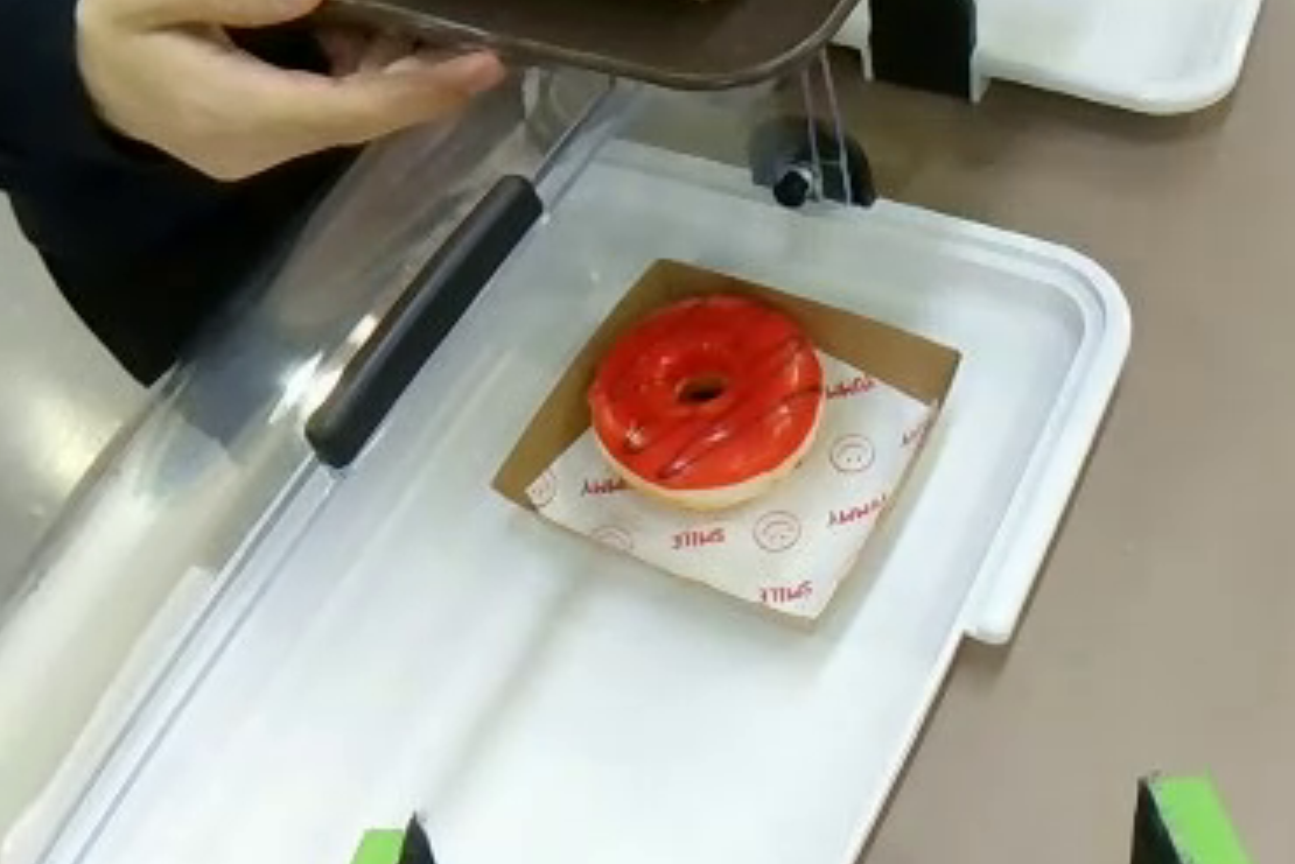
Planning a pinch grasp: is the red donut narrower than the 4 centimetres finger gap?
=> No.
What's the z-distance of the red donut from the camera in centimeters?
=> In this image, the depth of the red donut is roughly 49.5 centimetres.
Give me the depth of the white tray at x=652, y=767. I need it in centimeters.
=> The depth at the white tray at x=652, y=767 is 43.9 centimetres.
